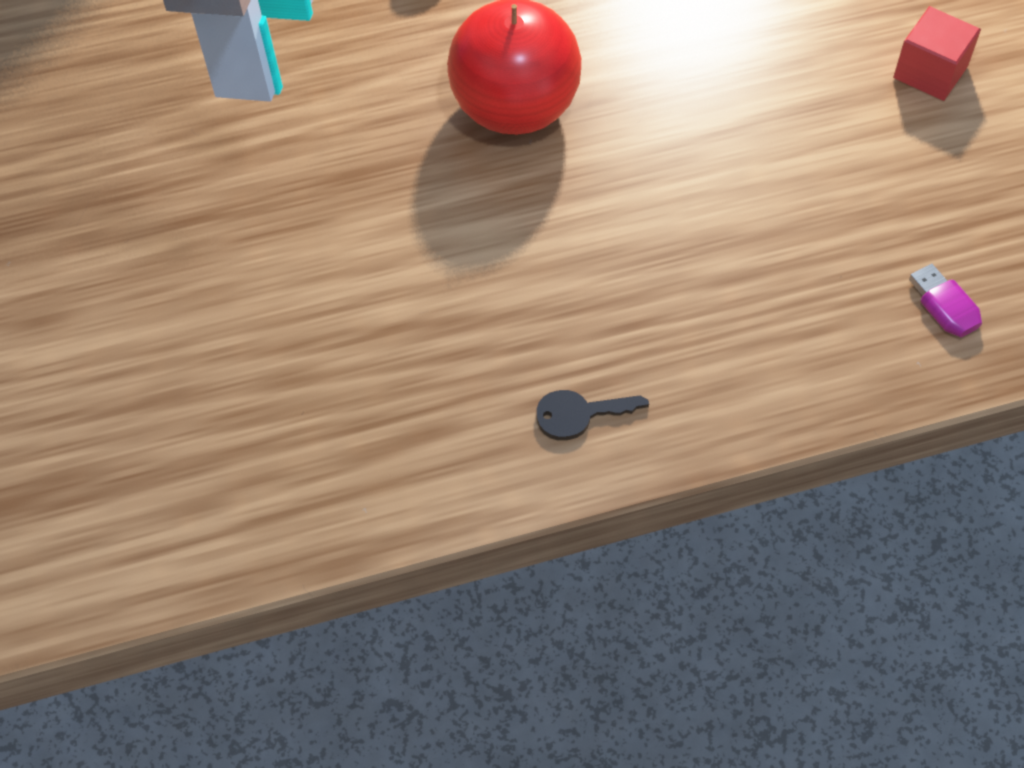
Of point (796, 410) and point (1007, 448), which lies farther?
point (1007, 448)

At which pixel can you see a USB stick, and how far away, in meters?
(946, 301), 0.683 meters

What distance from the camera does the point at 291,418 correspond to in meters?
0.664

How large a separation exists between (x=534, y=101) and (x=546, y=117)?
1.4cm

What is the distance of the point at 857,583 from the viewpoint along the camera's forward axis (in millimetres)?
1637

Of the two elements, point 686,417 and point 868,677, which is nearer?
point 686,417

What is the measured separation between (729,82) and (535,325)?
0.558 ft

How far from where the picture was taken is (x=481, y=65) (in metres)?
0.701

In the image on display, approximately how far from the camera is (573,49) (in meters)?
0.713

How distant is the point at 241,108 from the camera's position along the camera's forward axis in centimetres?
75.3

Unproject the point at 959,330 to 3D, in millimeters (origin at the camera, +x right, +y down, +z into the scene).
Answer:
(194, -23, 677)

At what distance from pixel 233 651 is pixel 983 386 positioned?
3.566 feet

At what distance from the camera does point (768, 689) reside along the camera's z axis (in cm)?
157.8

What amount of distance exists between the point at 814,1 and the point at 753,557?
3.115 ft

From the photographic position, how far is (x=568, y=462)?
65.2 centimetres

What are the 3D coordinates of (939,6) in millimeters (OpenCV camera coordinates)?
(215, -190, 785)

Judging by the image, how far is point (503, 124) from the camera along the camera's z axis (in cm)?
71.7

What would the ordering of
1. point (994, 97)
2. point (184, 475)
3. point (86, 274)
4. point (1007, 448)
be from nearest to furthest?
point (184, 475) < point (86, 274) < point (994, 97) < point (1007, 448)
